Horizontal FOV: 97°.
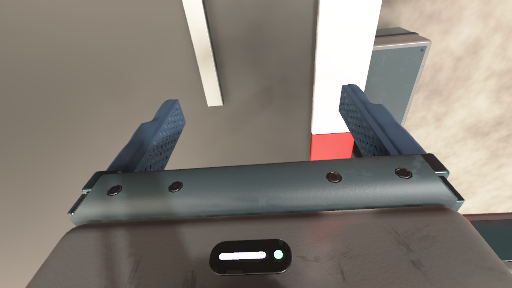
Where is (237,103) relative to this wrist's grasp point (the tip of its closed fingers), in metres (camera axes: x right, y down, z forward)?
(-0.022, -0.017, 0.088)

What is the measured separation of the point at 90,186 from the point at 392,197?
0.108 metres

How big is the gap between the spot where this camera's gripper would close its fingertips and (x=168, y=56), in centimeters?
11.9

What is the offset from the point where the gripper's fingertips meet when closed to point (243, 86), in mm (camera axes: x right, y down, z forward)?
(-15, -32, 77)

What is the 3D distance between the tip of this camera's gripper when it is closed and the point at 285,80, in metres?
0.085

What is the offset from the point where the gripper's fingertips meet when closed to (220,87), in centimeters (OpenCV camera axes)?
(-3.8, -3.0, 7.1)

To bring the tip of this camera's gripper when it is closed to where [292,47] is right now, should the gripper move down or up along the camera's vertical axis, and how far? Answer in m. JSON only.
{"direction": "up", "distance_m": 0.062}

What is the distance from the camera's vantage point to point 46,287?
5.2 centimetres

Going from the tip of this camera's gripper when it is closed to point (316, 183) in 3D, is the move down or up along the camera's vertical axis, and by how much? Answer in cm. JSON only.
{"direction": "down", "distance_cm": 4.0}

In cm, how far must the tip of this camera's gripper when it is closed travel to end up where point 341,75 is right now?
10.7

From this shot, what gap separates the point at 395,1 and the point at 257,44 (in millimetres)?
1005

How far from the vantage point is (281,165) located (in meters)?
0.077

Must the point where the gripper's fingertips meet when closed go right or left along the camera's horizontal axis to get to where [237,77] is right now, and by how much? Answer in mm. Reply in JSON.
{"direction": "left", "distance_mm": 21}

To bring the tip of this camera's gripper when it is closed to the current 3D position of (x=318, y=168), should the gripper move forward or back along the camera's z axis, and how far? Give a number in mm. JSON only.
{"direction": "back", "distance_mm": 87}

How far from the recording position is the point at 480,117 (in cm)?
121.3

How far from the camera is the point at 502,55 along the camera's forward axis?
1024 millimetres

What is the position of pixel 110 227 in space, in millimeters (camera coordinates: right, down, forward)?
(-40, 23, 64)

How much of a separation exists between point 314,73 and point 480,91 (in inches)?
54.82

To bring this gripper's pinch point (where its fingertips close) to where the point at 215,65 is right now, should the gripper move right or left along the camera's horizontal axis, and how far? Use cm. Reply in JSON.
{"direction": "left", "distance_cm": 4.1}

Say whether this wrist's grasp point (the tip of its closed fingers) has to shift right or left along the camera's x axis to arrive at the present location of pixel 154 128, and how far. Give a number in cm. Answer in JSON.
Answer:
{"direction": "left", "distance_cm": 6.0}
